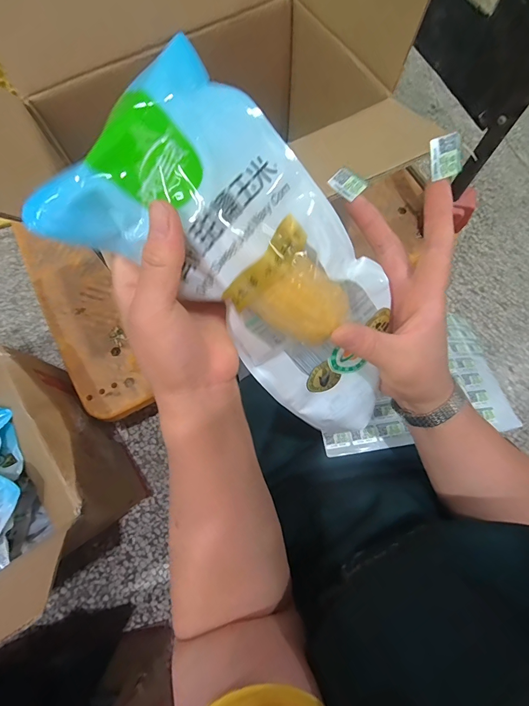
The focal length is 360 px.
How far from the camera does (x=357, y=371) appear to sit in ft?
0.874

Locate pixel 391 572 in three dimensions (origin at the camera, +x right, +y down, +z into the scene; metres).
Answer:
(0.081, 0.140, 0.229)

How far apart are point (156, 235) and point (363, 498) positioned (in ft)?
0.996

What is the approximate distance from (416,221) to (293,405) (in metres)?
0.692

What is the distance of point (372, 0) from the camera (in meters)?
0.367

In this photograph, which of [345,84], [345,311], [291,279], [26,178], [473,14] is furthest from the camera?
[473,14]

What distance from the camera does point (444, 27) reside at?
22.61 inches

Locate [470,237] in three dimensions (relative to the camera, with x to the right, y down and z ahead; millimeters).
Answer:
(579, -324, 1005)

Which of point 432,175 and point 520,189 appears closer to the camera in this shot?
point 432,175

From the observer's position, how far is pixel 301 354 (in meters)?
0.263

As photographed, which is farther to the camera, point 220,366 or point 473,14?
point 473,14

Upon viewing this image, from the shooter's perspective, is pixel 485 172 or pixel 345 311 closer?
pixel 345 311

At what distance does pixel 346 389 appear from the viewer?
27.3 centimetres

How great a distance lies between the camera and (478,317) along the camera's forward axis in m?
0.931

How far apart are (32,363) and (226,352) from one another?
555 millimetres

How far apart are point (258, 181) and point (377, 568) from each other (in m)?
0.253

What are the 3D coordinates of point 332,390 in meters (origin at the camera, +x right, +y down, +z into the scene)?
(0.051, 0.028, 0.271)

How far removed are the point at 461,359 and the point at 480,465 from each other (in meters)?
0.158

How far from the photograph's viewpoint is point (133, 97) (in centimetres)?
16.9

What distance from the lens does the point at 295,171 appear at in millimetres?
202

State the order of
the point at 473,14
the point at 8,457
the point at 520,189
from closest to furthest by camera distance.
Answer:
the point at 473,14 < the point at 8,457 < the point at 520,189

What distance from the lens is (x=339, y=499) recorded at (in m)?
0.359

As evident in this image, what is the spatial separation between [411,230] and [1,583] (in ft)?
3.174
